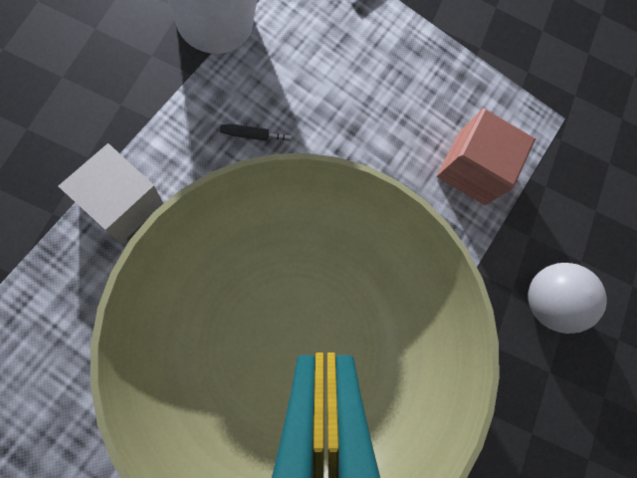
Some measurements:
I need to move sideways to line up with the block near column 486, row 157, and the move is 3.5 in to the right.
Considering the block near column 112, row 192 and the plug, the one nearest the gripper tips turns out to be the block.
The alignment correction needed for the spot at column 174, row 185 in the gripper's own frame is 3.4 in to the left and 0.4 in up.
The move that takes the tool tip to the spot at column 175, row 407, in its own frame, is 2.8 in to the left, 3.2 in down and 3.2 in forward.
